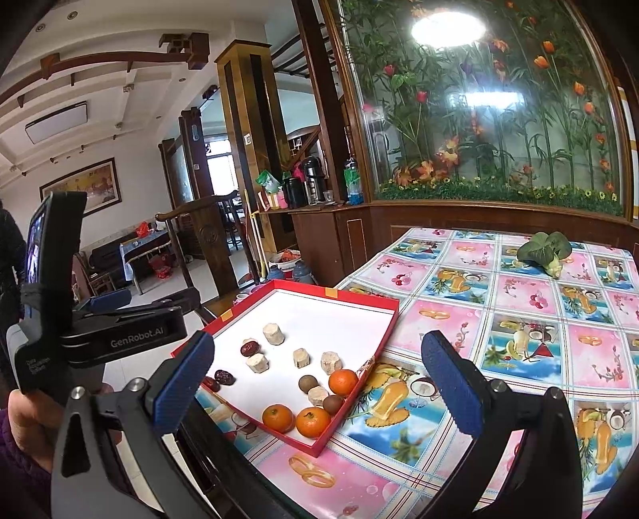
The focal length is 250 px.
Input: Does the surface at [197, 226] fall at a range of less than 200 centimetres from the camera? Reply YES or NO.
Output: YES
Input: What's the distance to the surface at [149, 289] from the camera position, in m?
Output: Somewhere near 3.075 metres.
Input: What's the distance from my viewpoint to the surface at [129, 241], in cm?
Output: Depth: 288.0 centimetres.
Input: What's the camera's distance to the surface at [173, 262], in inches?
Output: I'd say 149.5 inches.
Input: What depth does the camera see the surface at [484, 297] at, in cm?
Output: I'd estimate 36.5 centimetres.
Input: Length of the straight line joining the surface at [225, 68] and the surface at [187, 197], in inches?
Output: Straight line: 107.2 inches.
